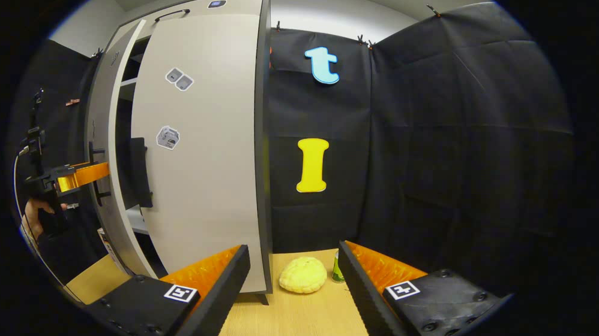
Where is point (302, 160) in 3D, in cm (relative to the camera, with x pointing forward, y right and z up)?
(99.2, 1.8, 4.6)

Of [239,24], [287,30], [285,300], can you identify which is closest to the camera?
[239,24]

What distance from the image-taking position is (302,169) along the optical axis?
3.282 ft

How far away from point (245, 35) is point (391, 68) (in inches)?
35.29

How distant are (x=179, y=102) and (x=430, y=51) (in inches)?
39.96

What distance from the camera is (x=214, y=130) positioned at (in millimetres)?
327

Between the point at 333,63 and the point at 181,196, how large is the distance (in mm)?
1060

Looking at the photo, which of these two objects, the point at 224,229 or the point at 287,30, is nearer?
the point at 224,229

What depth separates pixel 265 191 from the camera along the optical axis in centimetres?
39.6

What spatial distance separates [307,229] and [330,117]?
0.73 meters

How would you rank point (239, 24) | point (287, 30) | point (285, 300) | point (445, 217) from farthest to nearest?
point (287, 30)
point (445, 217)
point (285, 300)
point (239, 24)

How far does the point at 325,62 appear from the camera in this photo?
925mm

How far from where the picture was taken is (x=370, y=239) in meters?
1.08

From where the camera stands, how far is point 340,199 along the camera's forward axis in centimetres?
107.8

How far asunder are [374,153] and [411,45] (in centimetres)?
72.5

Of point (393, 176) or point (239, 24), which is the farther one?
point (393, 176)

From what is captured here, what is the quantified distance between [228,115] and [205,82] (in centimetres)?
9.2

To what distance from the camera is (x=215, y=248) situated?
1.205ft

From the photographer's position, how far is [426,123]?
2.330 ft

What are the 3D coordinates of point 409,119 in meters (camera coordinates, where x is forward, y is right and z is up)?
(0.799, 0.542, 0.262)

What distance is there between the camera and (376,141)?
3.314 feet

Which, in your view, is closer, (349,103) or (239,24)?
(239,24)

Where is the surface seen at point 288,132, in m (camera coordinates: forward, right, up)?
(0.950, -0.052, 0.206)
